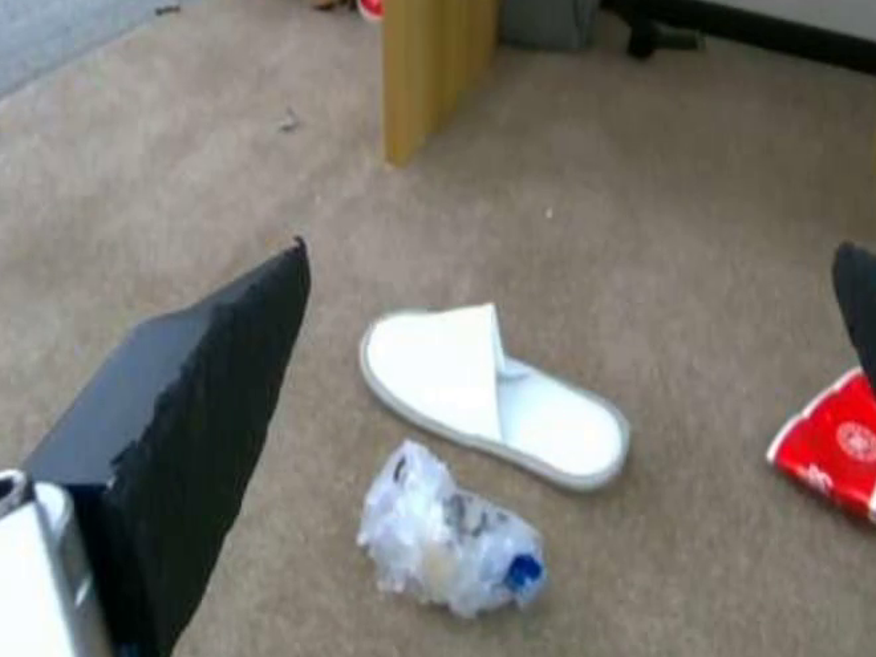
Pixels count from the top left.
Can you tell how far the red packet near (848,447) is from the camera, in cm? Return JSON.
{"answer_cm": 57.8}

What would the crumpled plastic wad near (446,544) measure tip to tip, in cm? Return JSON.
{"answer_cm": 13.9}

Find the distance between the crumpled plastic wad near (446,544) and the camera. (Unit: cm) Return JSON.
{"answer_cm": 45.8}

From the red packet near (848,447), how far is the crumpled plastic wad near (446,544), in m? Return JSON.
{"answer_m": 0.370}

